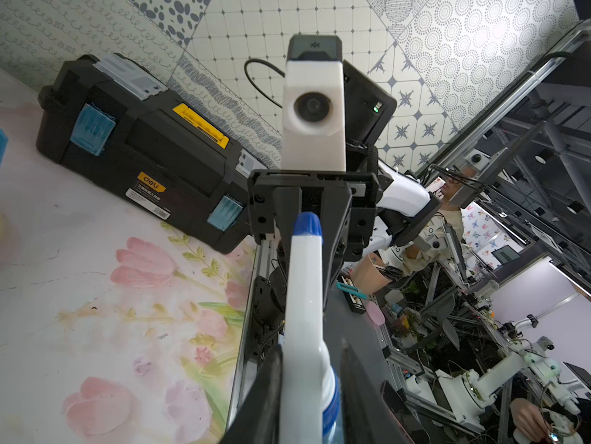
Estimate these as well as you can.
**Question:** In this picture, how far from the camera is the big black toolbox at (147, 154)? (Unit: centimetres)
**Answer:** 48.1 centimetres

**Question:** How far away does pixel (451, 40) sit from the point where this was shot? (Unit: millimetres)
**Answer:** 559 millimetres

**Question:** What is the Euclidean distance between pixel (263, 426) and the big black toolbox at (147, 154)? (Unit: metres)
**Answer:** 0.522 metres

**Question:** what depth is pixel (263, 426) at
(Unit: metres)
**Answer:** 0.063 metres

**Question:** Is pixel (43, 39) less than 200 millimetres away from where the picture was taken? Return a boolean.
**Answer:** false

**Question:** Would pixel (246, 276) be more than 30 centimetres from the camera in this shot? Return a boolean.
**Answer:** true

